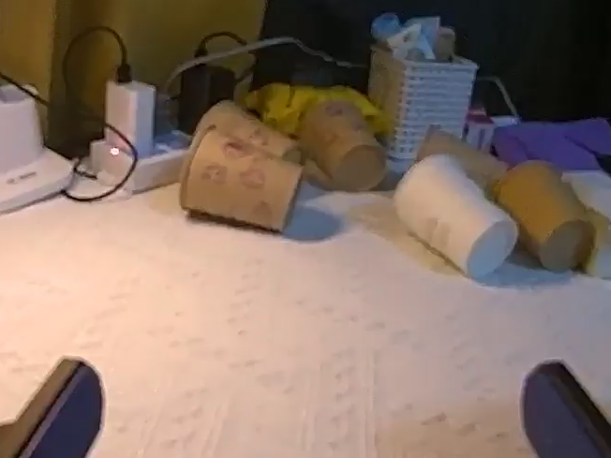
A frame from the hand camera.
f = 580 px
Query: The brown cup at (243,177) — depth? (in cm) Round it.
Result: 43 cm.
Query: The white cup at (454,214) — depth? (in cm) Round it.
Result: 43 cm.
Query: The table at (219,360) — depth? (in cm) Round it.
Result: 31 cm.
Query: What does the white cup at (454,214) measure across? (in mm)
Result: 64 mm
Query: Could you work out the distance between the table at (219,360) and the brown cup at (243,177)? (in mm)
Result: Roughly 162 mm.
